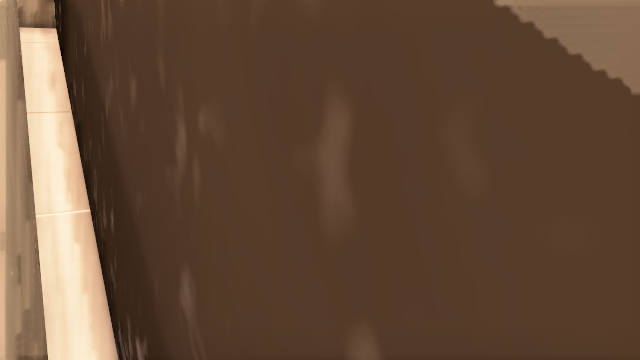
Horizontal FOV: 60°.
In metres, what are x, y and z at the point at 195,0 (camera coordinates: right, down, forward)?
(-0.057, -0.083, 0.254)

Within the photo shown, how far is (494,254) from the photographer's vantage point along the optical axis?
0.099 m

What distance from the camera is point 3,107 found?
19.5 centimetres

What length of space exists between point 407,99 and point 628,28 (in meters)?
0.050

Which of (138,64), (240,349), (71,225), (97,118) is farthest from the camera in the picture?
(71,225)

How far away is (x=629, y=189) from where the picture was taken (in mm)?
75

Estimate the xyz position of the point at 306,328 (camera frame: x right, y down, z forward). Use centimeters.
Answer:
(-0.4, 4.7, 17.5)

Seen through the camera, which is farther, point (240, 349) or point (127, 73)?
point (127, 73)

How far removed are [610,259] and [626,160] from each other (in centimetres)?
1.4

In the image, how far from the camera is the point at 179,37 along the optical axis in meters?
0.286

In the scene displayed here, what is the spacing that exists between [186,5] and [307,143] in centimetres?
14.3

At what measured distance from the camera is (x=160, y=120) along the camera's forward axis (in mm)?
347

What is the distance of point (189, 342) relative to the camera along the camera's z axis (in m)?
0.328

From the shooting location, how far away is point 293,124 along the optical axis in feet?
0.559

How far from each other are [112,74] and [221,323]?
34.7 centimetres

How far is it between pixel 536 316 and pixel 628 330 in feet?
0.053

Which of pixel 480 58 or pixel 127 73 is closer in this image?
pixel 480 58

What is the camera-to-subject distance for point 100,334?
736 mm

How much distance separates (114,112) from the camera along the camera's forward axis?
537 mm

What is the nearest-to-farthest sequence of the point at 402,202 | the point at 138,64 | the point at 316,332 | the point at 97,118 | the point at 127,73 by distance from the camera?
the point at 402,202
the point at 316,332
the point at 138,64
the point at 127,73
the point at 97,118

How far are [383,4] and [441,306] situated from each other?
6.6 centimetres

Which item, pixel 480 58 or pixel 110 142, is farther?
pixel 110 142

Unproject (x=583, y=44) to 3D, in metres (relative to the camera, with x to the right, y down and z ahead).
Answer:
(0.038, -0.019, 0.079)
